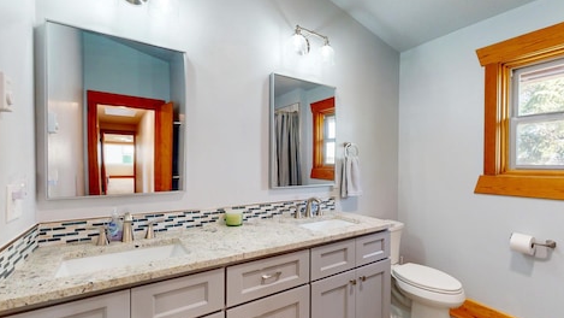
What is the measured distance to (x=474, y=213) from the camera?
2222mm

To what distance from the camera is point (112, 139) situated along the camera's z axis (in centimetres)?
142

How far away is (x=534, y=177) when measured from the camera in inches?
76.2

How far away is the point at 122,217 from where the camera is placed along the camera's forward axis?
1.41 meters

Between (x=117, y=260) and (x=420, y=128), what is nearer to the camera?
(x=117, y=260)

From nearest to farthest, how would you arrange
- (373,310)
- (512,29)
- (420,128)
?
(373,310) < (512,29) < (420,128)

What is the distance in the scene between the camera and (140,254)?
1.31 m

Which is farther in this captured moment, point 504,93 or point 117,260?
point 504,93

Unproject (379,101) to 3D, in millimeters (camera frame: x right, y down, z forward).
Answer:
(933, -541, 2640)

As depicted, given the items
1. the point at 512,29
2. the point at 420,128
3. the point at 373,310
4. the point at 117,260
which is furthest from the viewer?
the point at 420,128

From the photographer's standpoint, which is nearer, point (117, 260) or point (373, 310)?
point (117, 260)

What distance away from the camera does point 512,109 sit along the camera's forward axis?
2138mm

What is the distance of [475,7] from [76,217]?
2904 millimetres

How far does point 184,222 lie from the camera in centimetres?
160

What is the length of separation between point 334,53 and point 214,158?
1.37 metres

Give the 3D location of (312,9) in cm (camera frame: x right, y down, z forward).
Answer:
(24, -118, 221)

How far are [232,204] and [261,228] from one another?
0.26 metres

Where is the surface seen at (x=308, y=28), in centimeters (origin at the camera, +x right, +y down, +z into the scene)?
(21, -102, 219)

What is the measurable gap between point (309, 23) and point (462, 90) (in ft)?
4.56

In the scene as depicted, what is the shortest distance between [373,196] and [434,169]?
595 millimetres

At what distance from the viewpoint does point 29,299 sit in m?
0.80

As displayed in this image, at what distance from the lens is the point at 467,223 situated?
227cm

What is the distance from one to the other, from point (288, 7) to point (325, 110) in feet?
2.64
